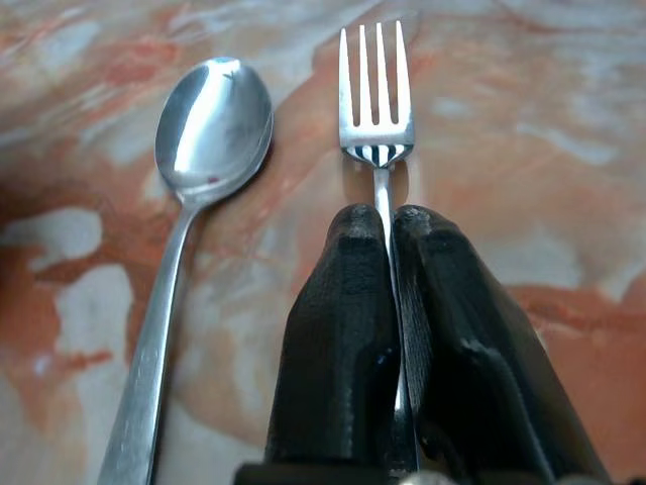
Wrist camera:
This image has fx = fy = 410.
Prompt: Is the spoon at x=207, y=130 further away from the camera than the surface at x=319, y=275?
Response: Yes

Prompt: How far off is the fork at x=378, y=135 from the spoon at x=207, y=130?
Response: 0.056 m

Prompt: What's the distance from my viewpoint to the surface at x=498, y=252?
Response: 0.107 m

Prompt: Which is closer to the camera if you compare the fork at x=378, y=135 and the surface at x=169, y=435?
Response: The surface at x=169, y=435

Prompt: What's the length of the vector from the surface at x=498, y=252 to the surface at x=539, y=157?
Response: 0.041 m

